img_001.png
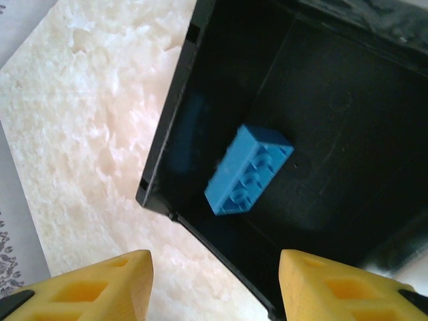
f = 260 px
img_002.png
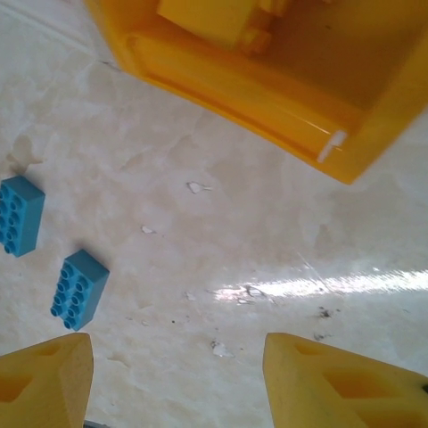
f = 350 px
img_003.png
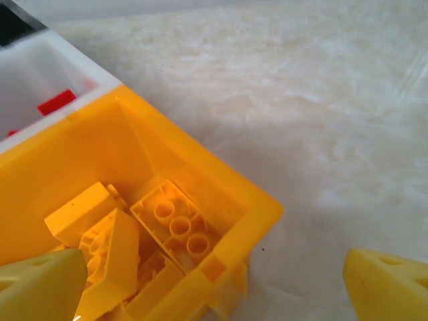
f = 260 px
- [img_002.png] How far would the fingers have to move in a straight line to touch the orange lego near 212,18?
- Approximately 12.4 centimetres.
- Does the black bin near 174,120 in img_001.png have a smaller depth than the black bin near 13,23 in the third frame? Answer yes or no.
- Yes.
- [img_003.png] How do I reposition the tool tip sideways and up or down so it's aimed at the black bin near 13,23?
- 20.5 centimetres left / 8.6 centimetres up.
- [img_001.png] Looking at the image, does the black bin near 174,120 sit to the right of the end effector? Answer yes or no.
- No.
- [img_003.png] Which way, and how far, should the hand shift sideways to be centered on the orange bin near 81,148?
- 7.8 centimetres left.
